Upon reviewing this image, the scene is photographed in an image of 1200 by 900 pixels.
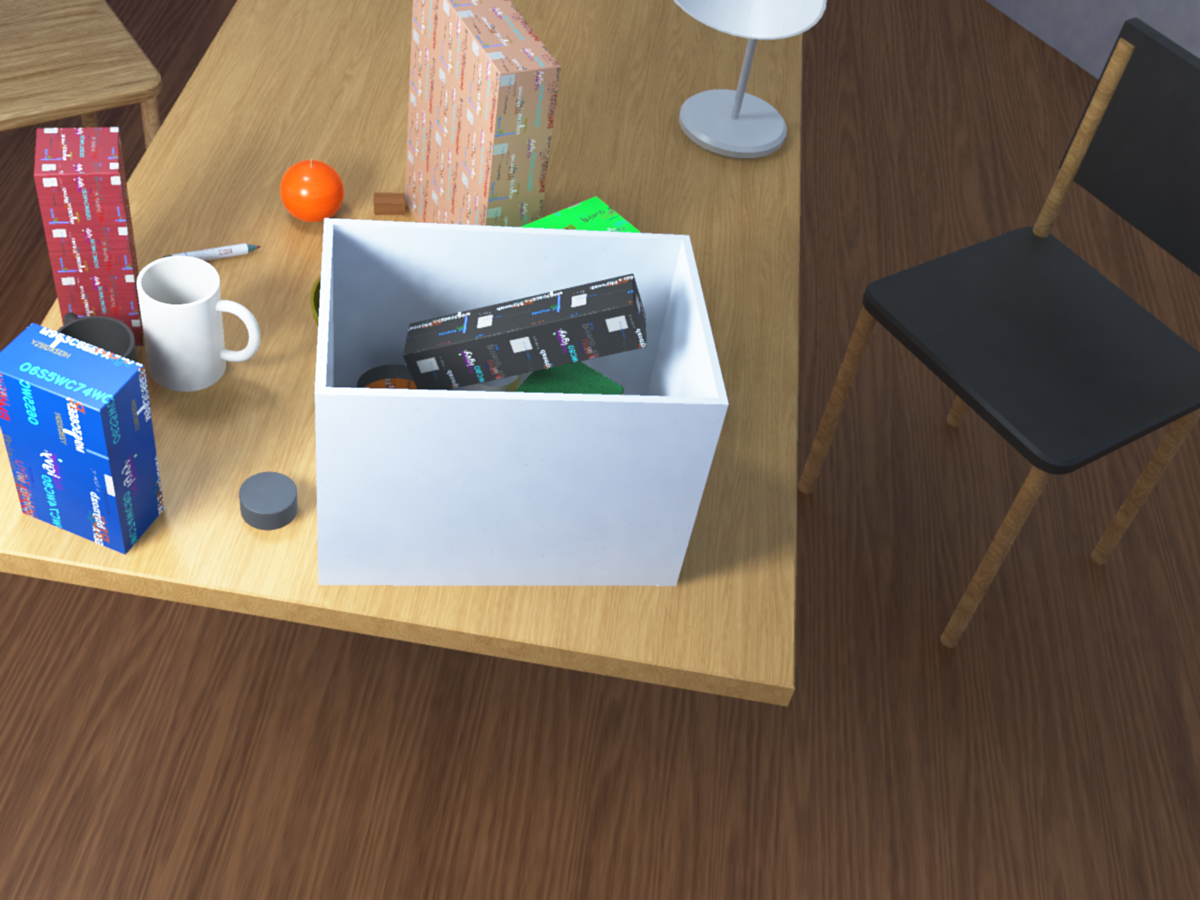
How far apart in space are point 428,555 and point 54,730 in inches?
43.16

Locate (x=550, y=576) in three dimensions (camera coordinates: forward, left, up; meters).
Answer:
(1.145, 0.041, -0.106)

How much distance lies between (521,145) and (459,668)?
108.0 centimetres

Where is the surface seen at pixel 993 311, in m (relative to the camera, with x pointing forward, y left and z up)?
(2.155, -0.619, 0.218)

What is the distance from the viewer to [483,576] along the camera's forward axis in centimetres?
113.6

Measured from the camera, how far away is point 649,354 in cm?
123.7

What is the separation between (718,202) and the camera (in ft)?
5.134

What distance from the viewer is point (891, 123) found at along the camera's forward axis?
3369mm

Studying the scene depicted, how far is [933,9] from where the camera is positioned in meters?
3.809

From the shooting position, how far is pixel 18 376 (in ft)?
3.304

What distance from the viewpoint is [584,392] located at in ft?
3.724

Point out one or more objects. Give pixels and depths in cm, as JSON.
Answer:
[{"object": "mug", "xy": [188, 329], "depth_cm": 119.7}, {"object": "cylinder", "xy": [268, 500], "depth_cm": 114.6}]

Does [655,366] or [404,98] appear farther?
[404,98]

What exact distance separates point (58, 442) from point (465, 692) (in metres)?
1.125

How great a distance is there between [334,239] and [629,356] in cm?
28.7

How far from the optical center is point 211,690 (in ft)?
6.640

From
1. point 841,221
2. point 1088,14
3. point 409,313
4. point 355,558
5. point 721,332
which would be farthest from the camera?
point 1088,14

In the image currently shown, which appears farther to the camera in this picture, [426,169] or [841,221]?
[841,221]
